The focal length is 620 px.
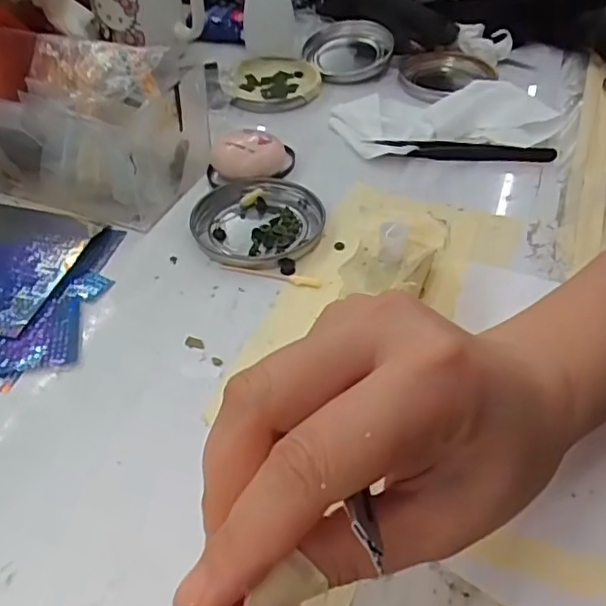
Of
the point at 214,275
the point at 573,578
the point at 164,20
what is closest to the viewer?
the point at 573,578

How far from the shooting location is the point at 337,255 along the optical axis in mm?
360

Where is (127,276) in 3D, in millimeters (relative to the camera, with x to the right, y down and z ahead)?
(-99, -15, 349)

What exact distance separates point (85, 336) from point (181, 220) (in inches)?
3.88

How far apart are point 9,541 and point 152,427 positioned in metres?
0.070

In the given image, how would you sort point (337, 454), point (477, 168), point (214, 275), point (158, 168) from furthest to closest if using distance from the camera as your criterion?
point (477, 168), point (158, 168), point (214, 275), point (337, 454)

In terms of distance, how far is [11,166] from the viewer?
389 mm

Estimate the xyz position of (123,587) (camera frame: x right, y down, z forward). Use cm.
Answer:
(-6.6, 10.4, 22.6)

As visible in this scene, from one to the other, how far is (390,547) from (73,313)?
225 mm

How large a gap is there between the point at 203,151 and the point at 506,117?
0.709 ft

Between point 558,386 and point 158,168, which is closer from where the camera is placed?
point 558,386

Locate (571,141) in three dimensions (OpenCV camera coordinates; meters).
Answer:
(0.194, -0.117, 0.448)

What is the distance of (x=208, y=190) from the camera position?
0.401 meters

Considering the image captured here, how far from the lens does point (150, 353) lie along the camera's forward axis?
0.309 metres

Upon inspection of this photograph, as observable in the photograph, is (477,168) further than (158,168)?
Yes

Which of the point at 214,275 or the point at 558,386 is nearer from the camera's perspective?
the point at 558,386

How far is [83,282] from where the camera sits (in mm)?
342

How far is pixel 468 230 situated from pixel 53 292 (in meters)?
0.240

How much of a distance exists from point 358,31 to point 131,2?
19.5 centimetres

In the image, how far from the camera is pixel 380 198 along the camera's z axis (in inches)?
15.59

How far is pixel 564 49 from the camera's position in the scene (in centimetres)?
55.6

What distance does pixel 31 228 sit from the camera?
383 mm

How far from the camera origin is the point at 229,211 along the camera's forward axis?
15.35 inches
